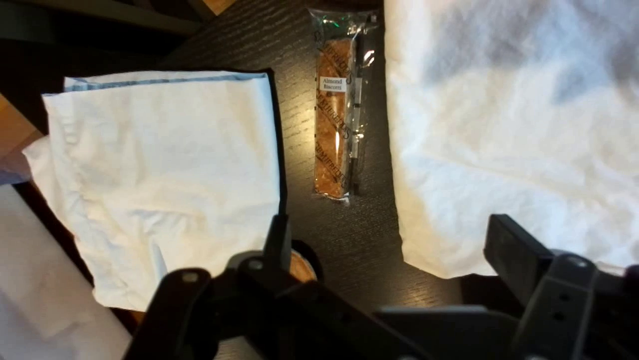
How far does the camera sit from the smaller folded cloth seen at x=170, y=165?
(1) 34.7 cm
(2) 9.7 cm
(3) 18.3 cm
1
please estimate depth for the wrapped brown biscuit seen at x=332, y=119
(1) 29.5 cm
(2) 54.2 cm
1
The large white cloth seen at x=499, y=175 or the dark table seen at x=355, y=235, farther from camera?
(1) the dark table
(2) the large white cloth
1
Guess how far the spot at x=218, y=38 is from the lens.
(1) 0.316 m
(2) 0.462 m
1
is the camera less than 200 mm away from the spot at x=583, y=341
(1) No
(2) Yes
2
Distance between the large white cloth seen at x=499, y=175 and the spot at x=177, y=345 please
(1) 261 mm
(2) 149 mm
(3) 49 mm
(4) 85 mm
1
